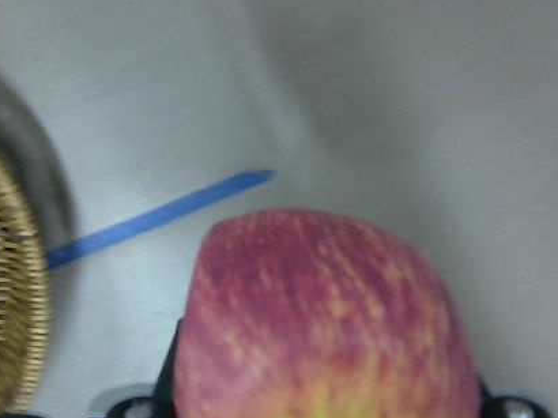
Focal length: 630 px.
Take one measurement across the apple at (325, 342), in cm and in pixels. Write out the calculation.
True span ≈ 5.6 cm
Edge pixels: (178, 342), (467, 342)
Span in the image = 467 − 178 = 289 px
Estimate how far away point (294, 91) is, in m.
0.319
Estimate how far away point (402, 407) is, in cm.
10.6
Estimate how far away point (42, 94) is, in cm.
31.8
